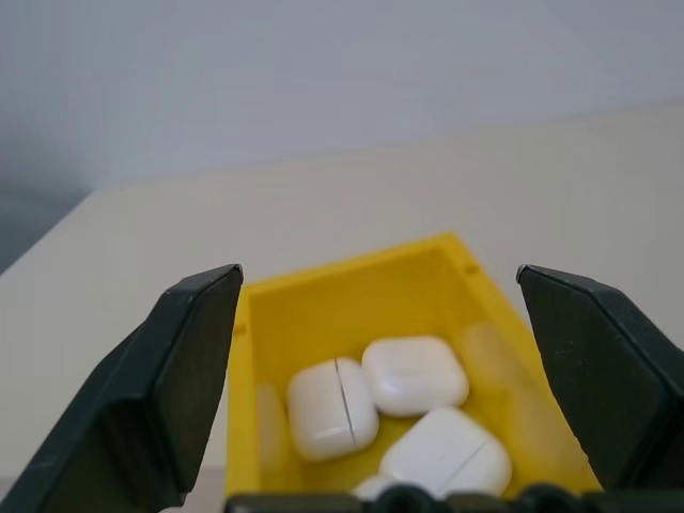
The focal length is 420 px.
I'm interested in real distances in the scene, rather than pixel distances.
Between pixel x=296, y=410 and pixel x=378, y=329, the distance is 58 millimetres.
As the crow flies, pixel x=291, y=392 to pixel x=389, y=382 is 49 millimetres.
Depth-wise, of pixel x=478, y=317 and pixel x=291, y=392, the nearer is pixel x=478, y=317.
The estimated distance from pixel x=398, y=312 to pixel x=350, y=333 is 27 millimetres.
